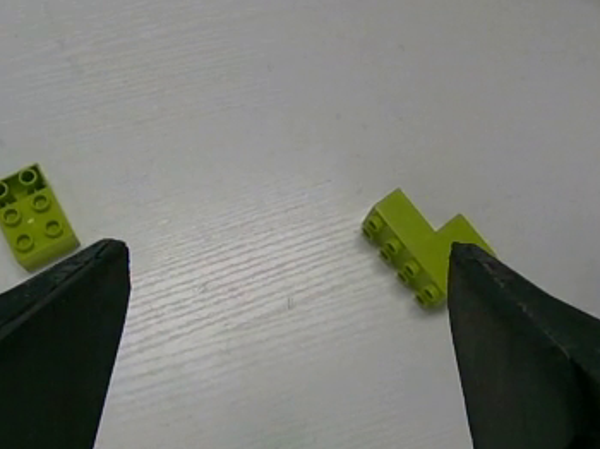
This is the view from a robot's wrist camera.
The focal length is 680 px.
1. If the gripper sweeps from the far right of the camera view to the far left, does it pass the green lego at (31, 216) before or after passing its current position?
After.
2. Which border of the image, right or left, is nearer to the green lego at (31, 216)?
Left.
